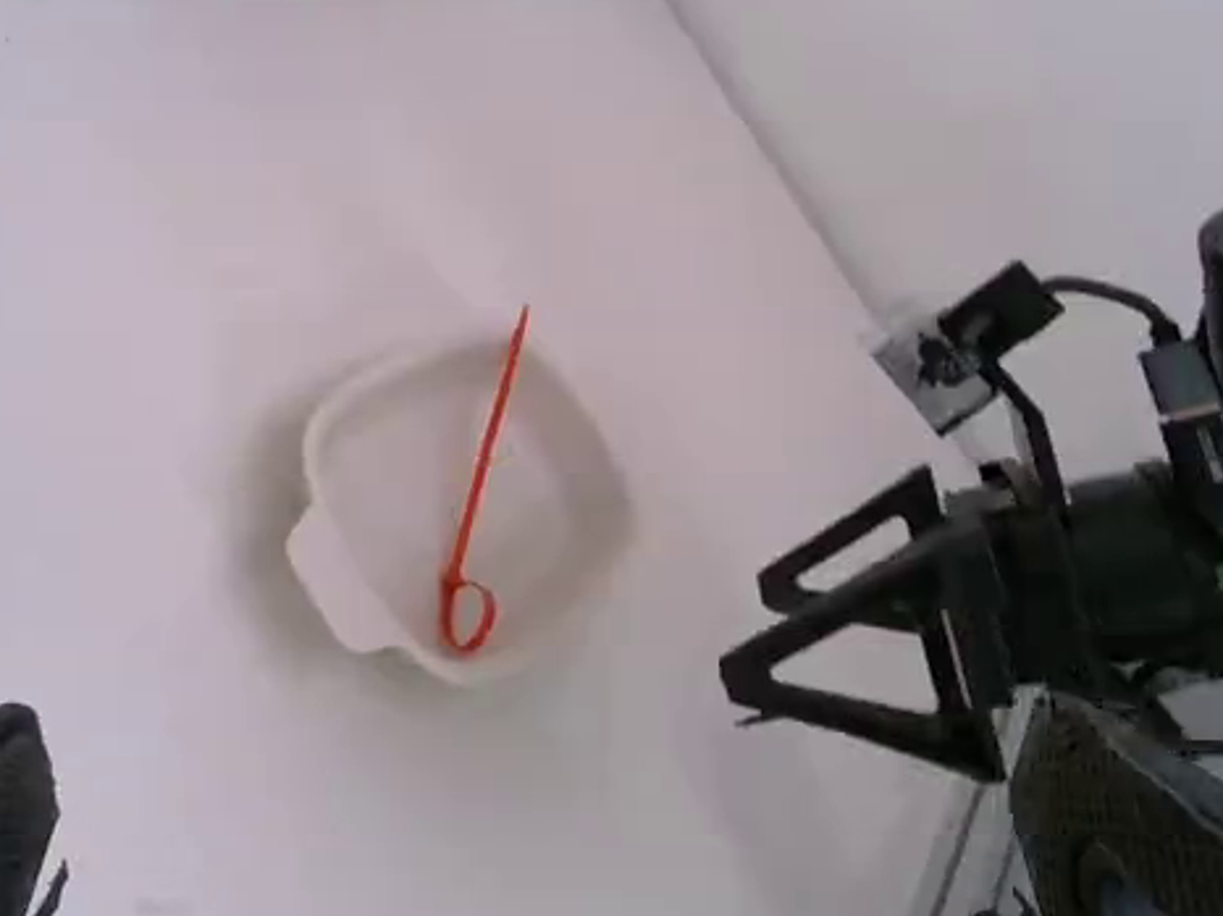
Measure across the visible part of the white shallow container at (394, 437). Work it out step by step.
Real span ≈ 14.8 cm
Edge pixels: (365, 370), (537, 646)
Span in the image = √((537 − 365)² + (646 − 370)²) = 325 px
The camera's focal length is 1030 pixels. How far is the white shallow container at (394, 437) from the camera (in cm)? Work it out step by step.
Depth = focal length × real span ÷ span in the image = 1030 × 14.8 ÷ 325 = 46.9 cm
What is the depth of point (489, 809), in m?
0.445
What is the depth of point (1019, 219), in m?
0.895
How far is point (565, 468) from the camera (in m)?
0.559
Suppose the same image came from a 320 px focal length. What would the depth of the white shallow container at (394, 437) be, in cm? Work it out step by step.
Depth = focal length × real span ÷ span in the image = 320 × 14.8 ÷ 325 = 14.6 cm
